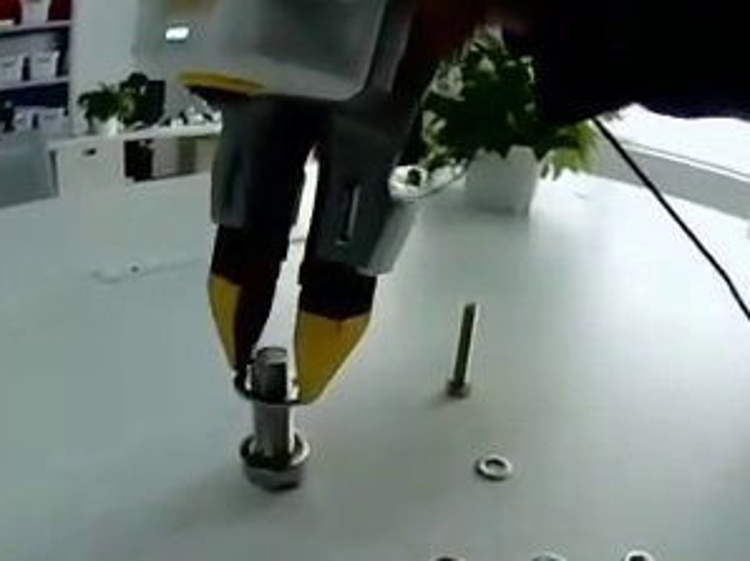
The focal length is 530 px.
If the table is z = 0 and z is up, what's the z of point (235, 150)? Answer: 0.153 m.
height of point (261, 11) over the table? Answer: 0.199 m.
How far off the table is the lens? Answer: 0.174 m.
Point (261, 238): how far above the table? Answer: 0.115 m.
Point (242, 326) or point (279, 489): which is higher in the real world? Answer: Point (242, 326).
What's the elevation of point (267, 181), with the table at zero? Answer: 0.140 m.
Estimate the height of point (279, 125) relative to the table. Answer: 0.163 m.
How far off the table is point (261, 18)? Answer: 0.197 m.
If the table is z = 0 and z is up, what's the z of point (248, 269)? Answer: 0.102 m.
